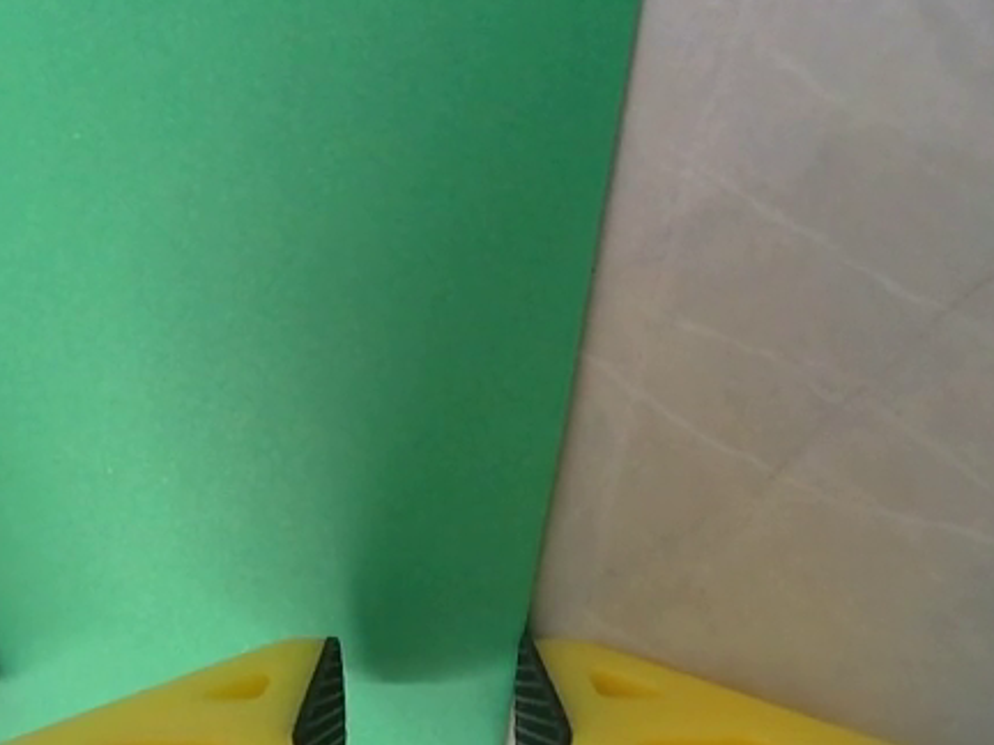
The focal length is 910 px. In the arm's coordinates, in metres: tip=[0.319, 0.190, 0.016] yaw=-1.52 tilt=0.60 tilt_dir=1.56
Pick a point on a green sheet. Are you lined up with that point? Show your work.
Green sheet: at (178, 242)
Going straight down, the gripper lands at: (440, 672)
Error right in the picture ≈ -0.024 m
Error up in the picture ≈ 0.045 m
Picture right, in the arm's axes = (cos(yaw), sin(yaw)) = (cos(-1.52), sin(-1.52)) = (0.051, -0.999)
Picture up, in the arm's axes = (-sin(yaw), cos(yaw)) = (0.999, 0.051)
Move = error right × picture right + error up × picture up = -0.024 × (0.051, -0.999) + 0.045 × (0.999, 0.051) = (0.044, 0.026) m
New position = tip + move = (0.319, 0.190) + (0.044, 0.026) = (0.363, 0.216) m
Distance to move = √(0.044² + 0.026²) = 0.051 m
Lined up (within 0.02 m)? 0.051 ≥ 0.02, so no
